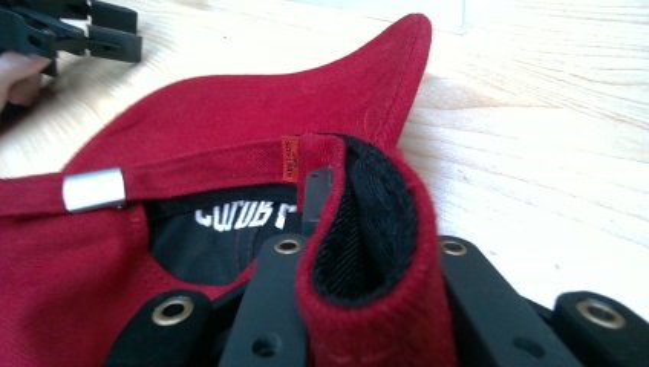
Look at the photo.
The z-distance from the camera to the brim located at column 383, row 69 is 175 mm.
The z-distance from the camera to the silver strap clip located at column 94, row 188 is 166 mm.
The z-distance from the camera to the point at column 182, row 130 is 217 mm.
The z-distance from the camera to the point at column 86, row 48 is 268 mm.
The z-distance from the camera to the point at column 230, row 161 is 163 mm.
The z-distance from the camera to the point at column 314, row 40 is 240 mm.
